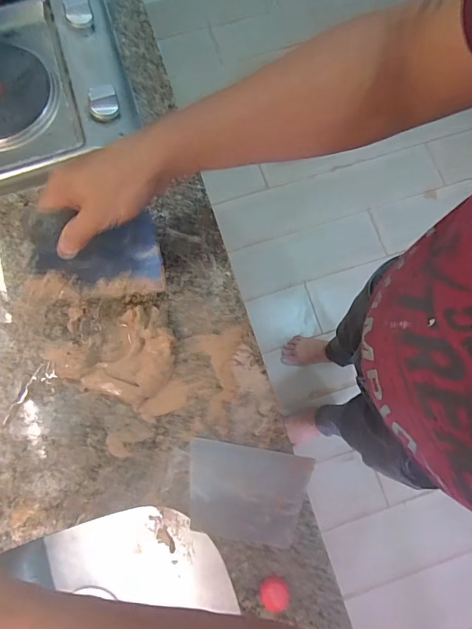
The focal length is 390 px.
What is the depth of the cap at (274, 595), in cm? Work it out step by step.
Edge pixels: (274, 576), (274, 614)
Physical size ≈ 4.1 cm
Size in pixels = 614 − 576 = 38 px
Distance = focal length × physical size / size in pixels = 390 × 4.1 / 38 = 42.1 cm
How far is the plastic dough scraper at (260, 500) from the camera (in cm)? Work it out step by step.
Edge pixels: (189, 475), (305, 495)
Physical size ≈ 13.6 cm
Size in pixels = √((305 − 189)² + (495 − 475)²) = 118 px
Distance = focal length × physical size / size in pixels = 390 × 13.6 / 118 = 44.9 cm
